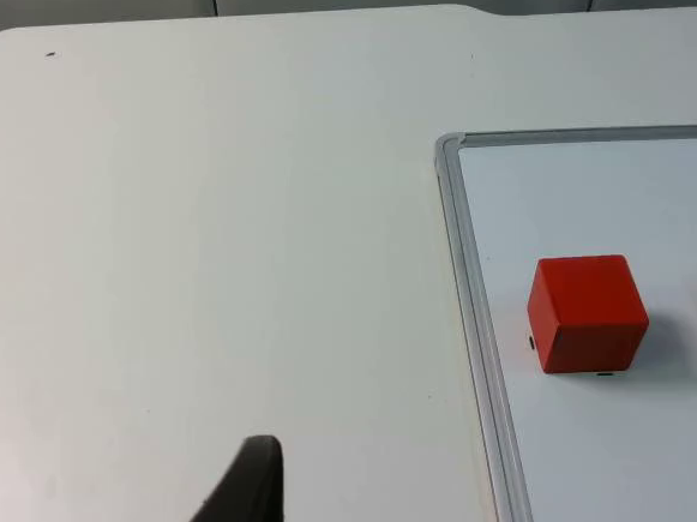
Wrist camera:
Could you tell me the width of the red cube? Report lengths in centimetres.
7.3

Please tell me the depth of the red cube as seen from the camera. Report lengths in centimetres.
40.7

